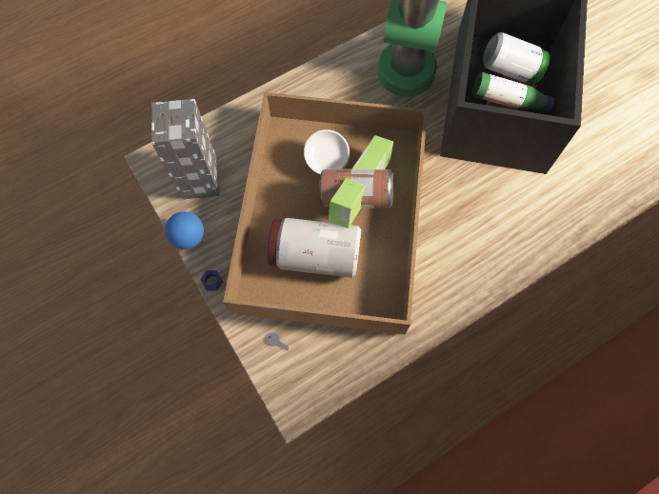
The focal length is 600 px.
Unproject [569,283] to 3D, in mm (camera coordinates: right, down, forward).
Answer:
(794, 119, 1992)

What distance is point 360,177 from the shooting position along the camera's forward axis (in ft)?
3.31

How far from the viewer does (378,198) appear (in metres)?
1.01

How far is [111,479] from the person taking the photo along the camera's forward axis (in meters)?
1.80

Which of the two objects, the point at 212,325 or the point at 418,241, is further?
the point at 212,325

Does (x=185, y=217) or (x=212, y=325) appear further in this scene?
(x=212, y=325)

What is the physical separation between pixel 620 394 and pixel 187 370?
4.398ft

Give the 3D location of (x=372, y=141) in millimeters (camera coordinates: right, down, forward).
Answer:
(78, -191, 1083)

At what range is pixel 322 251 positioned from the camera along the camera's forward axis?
98.3 cm

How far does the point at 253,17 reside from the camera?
93.57 inches

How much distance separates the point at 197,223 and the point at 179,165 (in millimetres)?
107

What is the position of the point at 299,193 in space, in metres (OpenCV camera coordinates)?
(-0.055, -0.099, 1.111)

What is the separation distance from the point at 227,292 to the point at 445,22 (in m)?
0.73

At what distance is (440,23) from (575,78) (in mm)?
245

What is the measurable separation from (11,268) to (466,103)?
168.2cm

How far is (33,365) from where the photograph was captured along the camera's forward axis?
1.91m

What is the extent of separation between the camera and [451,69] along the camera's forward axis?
1207 millimetres

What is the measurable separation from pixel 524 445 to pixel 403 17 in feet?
2.48

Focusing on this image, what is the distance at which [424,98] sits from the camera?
118.4cm

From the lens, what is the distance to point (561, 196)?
1.11m
